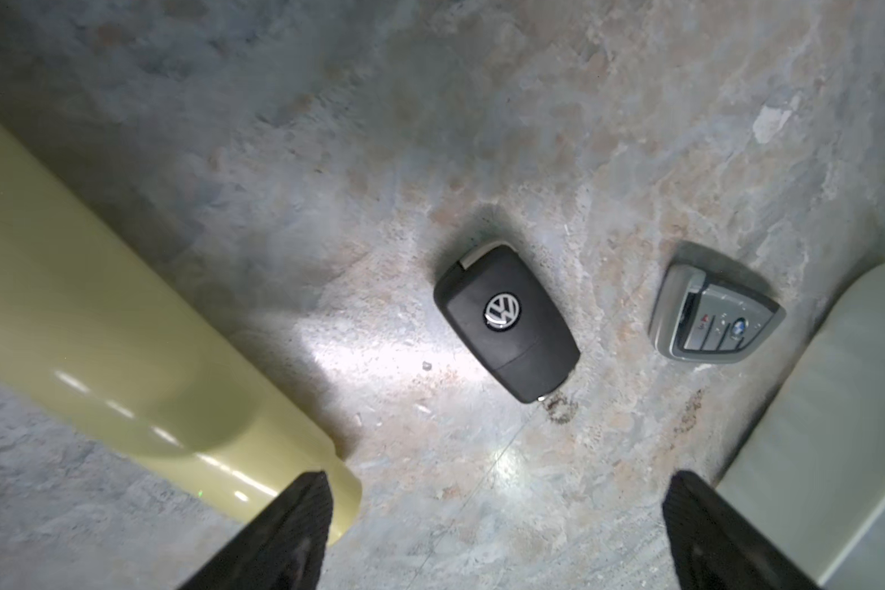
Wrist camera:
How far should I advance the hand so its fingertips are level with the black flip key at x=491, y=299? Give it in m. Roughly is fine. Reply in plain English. Along where the gripper points, the separation between its tips and the black flip key at x=491, y=299 is 0.05m.
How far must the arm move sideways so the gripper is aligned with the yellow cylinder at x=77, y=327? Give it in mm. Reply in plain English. Measured sideways from the fingers, the position of the yellow cylinder at x=77, y=327 is 88mm to the left.
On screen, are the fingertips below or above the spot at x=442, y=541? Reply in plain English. The fingertips appear above the spot at x=442, y=541 in the image.
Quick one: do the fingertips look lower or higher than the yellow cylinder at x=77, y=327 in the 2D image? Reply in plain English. The fingertips are lower in the 2D image.
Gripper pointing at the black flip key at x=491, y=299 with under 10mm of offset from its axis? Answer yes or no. no
